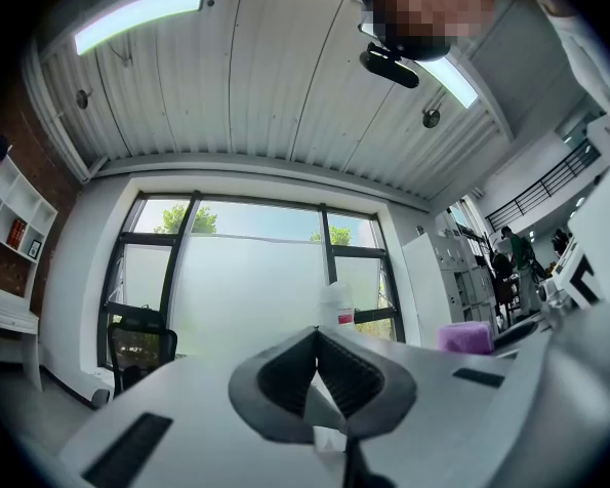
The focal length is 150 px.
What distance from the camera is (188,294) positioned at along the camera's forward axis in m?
1.293

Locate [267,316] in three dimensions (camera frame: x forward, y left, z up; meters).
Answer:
(1.393, 0.373, -0.699)

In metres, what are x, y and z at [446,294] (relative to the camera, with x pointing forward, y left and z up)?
(1.128, -1.381, -0.491)

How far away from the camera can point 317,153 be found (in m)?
1.708

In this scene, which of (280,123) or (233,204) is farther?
(233,204)

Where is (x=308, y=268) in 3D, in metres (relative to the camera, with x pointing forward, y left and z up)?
(1.718, -0.034, -0.272)

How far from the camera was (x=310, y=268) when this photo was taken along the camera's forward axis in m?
1.723

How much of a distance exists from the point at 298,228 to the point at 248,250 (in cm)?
66.8

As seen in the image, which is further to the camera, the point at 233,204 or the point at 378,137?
the point at 233,204

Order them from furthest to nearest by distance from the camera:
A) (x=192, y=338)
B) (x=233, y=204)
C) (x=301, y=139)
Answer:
(x=233, y=204), (x=301, y=139), (x=192, y=338)

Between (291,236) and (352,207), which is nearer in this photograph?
(291,236)

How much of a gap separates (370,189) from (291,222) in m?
1.189

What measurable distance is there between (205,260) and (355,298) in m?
1.727

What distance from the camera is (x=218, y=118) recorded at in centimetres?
122.4

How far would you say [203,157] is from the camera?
1506mm

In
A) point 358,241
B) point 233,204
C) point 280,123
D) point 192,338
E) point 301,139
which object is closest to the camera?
point 192,338

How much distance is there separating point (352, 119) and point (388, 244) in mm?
1634

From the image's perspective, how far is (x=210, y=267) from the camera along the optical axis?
1.469 m

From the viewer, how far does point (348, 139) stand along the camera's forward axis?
1543mm

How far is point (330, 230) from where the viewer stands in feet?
6.712

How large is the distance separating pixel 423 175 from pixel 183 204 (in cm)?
345.6

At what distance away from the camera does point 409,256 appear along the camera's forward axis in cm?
163.7

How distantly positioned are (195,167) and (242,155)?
0.578 meters
